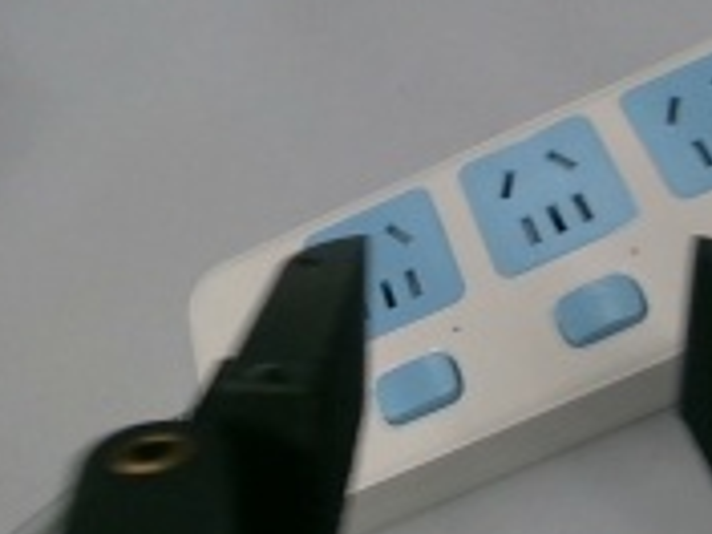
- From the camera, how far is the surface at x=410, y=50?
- Looks like 0.278 metres.
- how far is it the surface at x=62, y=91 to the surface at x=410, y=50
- Best guess: 0.139 metres.
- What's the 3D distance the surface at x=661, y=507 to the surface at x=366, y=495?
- Close to 0.064 metres.
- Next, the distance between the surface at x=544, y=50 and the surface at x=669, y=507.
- They're about 0.137 metres apart.
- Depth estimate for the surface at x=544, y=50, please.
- The depth is 0.257 metres.
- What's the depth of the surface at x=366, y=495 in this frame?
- About 0.188 metres from the camera.
